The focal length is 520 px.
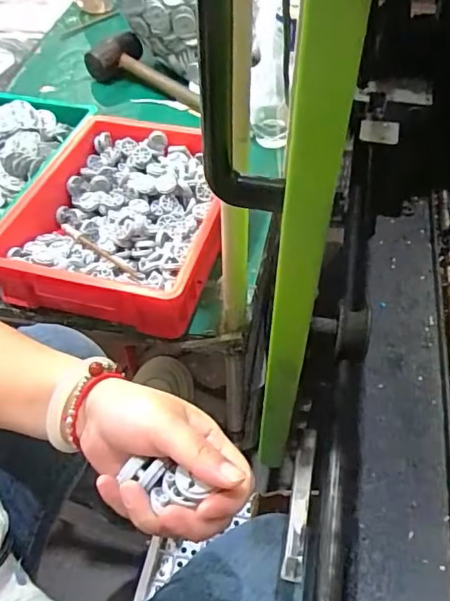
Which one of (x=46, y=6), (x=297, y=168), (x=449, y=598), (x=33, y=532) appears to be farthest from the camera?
(x=46, y=6)

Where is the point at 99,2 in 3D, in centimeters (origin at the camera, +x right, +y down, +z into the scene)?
(-31.5, -75.0, 130.9)

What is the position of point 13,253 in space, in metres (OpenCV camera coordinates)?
(-0.277, -0.062, 0.682)

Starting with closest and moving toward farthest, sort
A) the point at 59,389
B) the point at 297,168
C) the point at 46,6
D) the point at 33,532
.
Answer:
the point at 297,168, the point at 59,389, the point at 33,532, the point at 46,6

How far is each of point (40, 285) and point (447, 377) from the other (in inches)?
18.80

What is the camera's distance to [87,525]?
1.239 m

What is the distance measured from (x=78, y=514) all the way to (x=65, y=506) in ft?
0.138

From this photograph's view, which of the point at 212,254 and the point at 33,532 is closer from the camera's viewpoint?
the point at 33,532

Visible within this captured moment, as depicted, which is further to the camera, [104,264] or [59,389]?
[104,264]

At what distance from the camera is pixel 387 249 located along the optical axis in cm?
69.1

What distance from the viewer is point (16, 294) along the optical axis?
0.681 meters

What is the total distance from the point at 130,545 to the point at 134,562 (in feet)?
0.119

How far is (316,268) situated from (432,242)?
45.0cm

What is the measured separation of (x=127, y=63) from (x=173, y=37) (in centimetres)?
12.9

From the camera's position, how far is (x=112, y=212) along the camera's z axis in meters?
0.766

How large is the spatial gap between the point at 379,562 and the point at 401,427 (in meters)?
0.129

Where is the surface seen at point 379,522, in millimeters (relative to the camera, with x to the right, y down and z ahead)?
(137, 198, 470)

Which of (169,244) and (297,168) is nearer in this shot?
(297,168)

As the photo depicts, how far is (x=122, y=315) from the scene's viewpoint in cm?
63.5

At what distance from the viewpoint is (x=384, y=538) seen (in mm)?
460

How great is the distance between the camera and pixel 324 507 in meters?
0.404

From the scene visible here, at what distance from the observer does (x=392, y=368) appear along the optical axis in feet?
1.880

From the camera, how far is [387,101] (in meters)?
0.621
